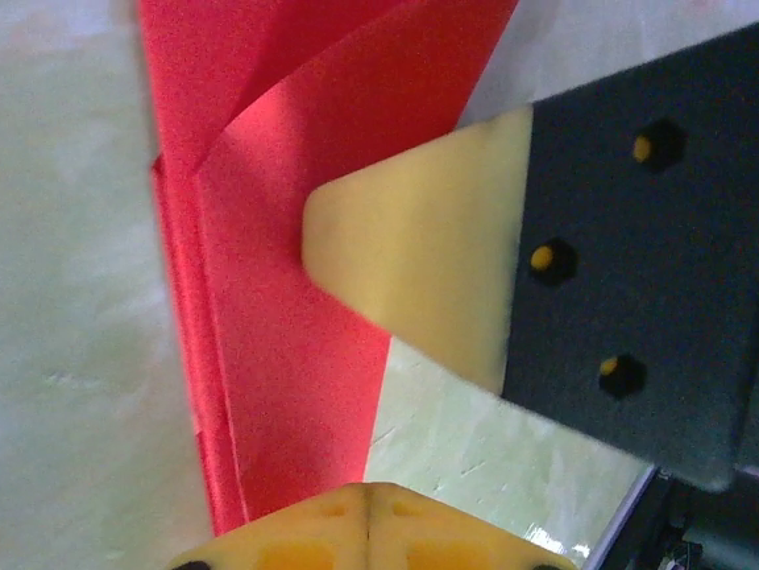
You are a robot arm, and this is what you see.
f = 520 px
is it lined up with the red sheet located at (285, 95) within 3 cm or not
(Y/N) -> N
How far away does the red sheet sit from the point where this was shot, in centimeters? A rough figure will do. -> 8 cm
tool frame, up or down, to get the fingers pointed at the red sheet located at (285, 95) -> up
